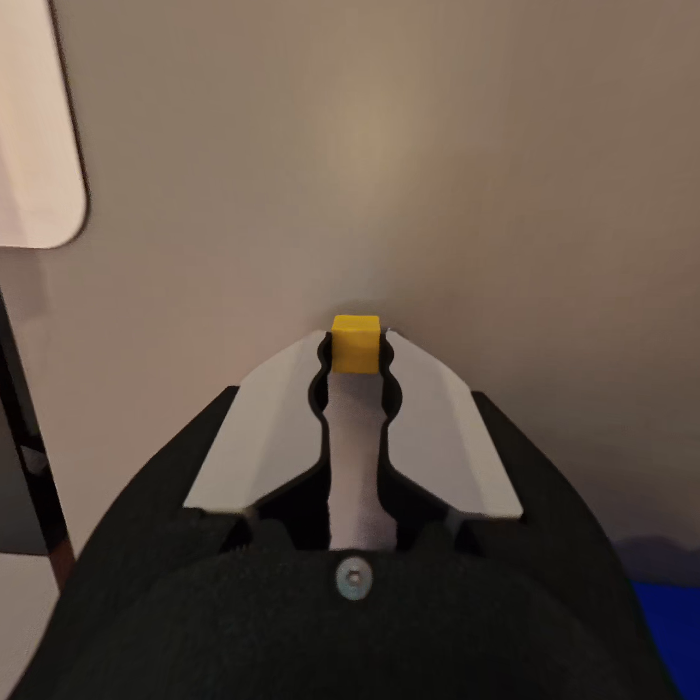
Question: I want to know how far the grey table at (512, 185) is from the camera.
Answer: About 15.8cm

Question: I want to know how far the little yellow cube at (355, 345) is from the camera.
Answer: About 13.0cm

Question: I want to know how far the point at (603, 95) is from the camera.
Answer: About 14.6cm

